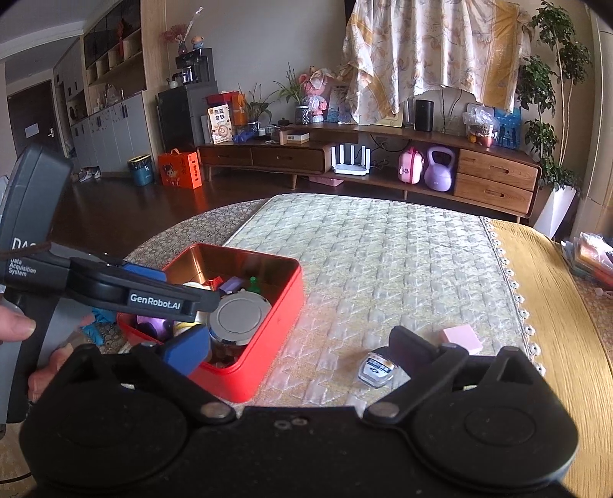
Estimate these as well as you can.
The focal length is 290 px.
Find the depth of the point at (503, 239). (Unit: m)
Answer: 0.49m
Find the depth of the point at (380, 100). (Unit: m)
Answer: 1.55m
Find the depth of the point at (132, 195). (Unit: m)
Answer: 2.30m
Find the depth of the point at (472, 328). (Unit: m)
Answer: 0.32m
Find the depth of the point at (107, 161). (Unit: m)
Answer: 2.95m
